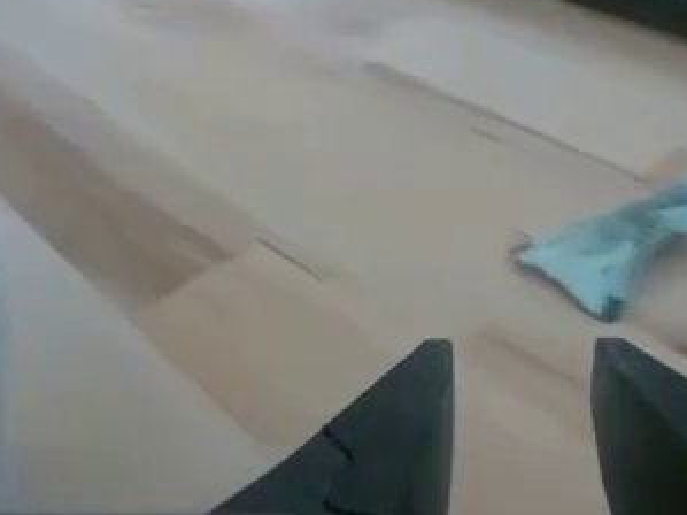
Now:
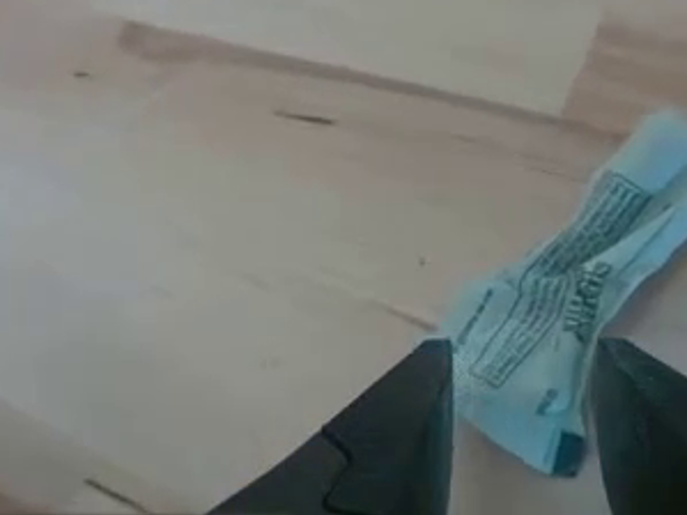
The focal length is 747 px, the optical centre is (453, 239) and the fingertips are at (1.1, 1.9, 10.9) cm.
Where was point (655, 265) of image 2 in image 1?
out of view
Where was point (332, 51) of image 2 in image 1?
[505, 111]
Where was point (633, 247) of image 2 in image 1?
[680, 211]
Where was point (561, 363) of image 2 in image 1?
[620, 257]
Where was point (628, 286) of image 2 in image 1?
[672, 229]
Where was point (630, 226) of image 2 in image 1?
[681, 204]
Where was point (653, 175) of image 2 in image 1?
out of view
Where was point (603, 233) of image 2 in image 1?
[664, 203]
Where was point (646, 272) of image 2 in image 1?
[685, 228]
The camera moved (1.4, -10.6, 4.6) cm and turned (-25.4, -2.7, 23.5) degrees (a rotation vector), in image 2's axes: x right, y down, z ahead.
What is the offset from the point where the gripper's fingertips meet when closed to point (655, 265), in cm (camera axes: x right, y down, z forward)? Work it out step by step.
Match in image 1: out of view, so can't triangulate
Depth by eye: about 11.3 cm
Right of the camera = (x - centre x) * depth / focal length = (655 - 453) * 11.3 / 747 = 3.1 cm
Down from the camera = (y - centre y) * depth / focal length = (265 - 239) * 11.3 / 747 = 0.4 cm
Offset = (right, down, depth) - fingertips = (3.1, 0.4, 11.3) - (1.1, 1.9, 10.9) = (2.0, -1.5, 0.4) cm
Would the fingertips close on that exact spot? maybe
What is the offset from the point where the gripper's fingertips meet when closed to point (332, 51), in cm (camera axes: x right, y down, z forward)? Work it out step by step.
Match in image 1: (505, 111)
Lens distortion: small
Corrected for the turn = (505, 111) rotated by (25.4, 2.7, -23.5) degrees = (410, -298)
Parallax in y = -298 - 51 = -349 px
Pixels from centre = -298 - 239 = -537 px
Depth = (focal length * move down - pixels from centre * move ahead) / parallax = (747 * (-10.6) - (-537) * 4.6) / (-349) = (-7918.2 - (-2470.2)) / (-349) = -5448 / (-349) = 15.6 cm
Right of the camera = (x - centre x) * depth / focal length = (332 - 453) * 15.6 / 747 = -2.5 cm
Down from the camera = (y - centre y) * depth / focal length = (51 - 239) * 15.6 / 747 = -3.9 cm
Offset = (right, down, depth) - fingertips = (-2.5, -3.9, 15.6) - (1.1, 1.9, 10.9) = (-3.6, -5.8, 4.7) cm
Would the fingertips close on that exact spot? no
